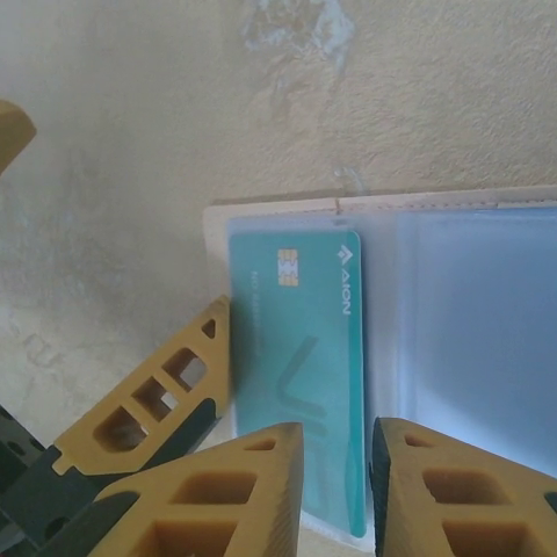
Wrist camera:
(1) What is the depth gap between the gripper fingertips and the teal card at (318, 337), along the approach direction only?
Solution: Roughly 4.1 cm ahead of the tips.
